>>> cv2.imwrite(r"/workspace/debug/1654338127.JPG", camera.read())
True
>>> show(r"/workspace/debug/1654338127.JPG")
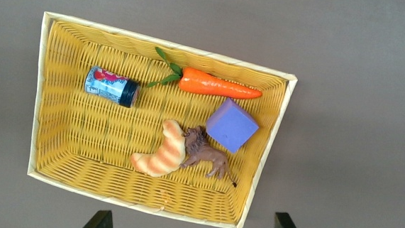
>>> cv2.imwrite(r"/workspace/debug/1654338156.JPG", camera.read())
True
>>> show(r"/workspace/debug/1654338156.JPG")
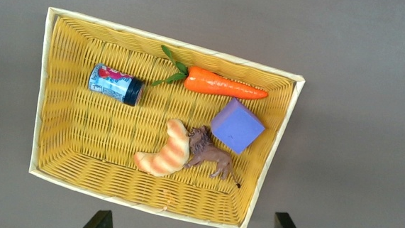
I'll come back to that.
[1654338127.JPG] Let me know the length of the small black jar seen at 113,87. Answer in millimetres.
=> about 82 millimetres
